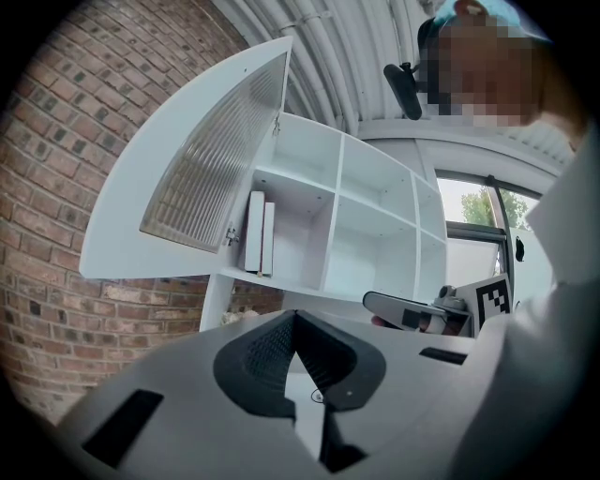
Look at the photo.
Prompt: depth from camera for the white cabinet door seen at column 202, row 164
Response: 16 centimeters

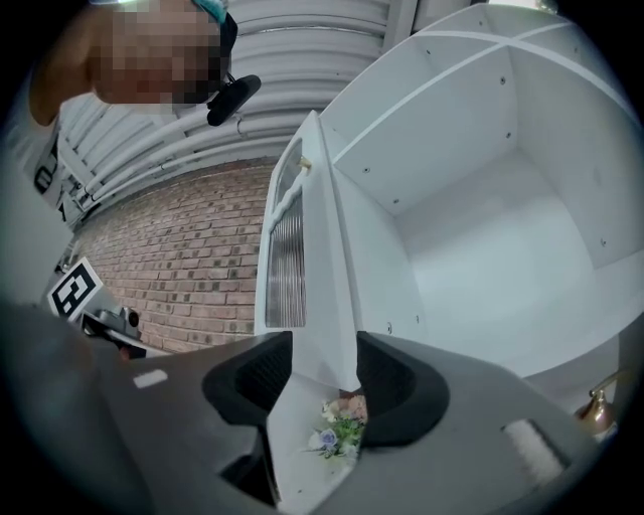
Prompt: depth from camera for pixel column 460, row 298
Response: 24 centimeters

